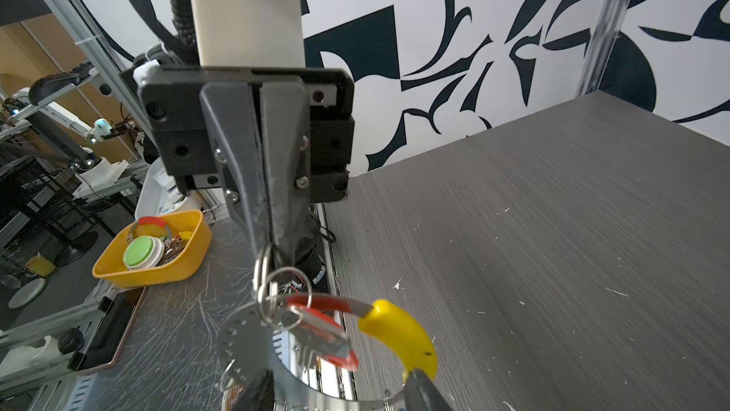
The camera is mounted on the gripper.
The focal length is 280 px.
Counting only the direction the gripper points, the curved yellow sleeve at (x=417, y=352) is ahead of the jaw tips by 2 cm.
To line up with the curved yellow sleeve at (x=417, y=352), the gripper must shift right.
